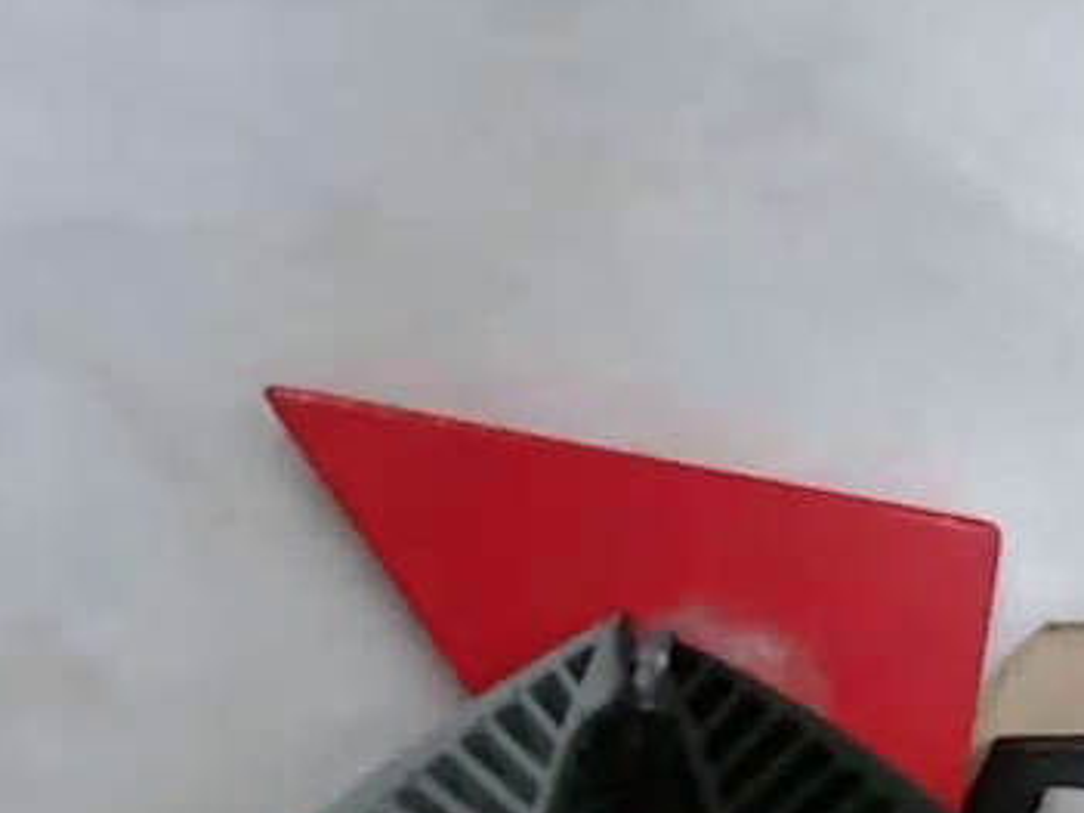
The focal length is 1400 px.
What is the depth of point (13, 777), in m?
0.121
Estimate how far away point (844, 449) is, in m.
0.131
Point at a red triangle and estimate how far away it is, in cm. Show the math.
Position in the image: (514, 539)
Edges: (372, 548), (981, 666)
Size in pixels = √((981 − 372)² + (666 − 548)²) = 620 px
Physical size ≈ 5.6 cm
Depth = focal length × physical size ÷ size in pixels = 1400 × 5.6 ÷ 620 = 12.6 cm
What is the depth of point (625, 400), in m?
0.128
